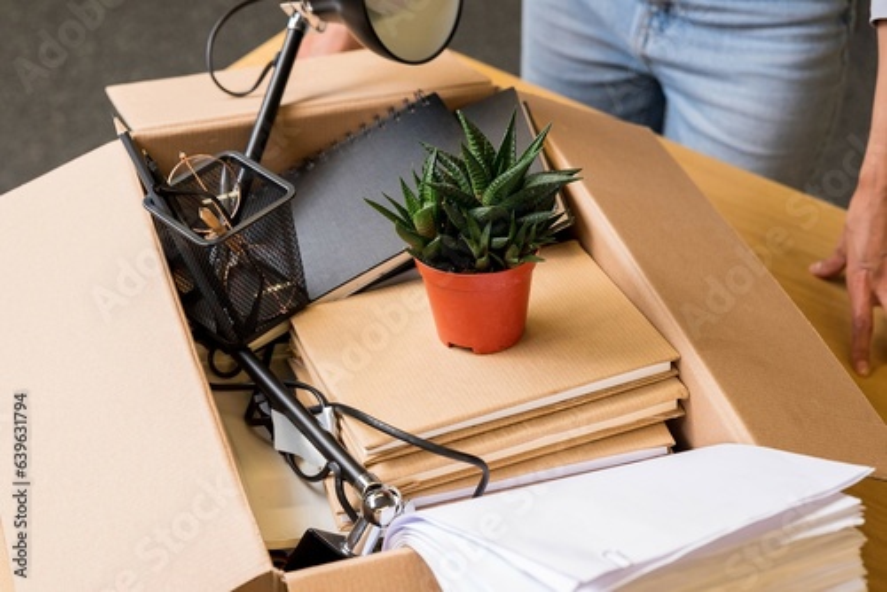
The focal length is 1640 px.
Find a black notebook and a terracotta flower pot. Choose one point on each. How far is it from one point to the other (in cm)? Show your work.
Black notebook: at (373, 174), depth ≈ 96.6 cm
Terracotta flower pot: at (479, 305), depth ≈ 84.1 cm
Gap across the image ≈ 9.7 cm
Depth gap = 96.6 − 84.1 = 12.5 cm
Distance = √(gap across the image² + depth gap²) = √(9.7² + 12.5²) = 15.8 cm
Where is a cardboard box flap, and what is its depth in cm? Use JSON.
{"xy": [302, 107], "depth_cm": 100.5}
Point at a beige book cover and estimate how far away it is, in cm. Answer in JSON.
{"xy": [470, 383], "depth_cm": 84.2}
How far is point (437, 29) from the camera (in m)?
0.966
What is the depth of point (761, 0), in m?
1.144
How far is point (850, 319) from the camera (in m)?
1.021
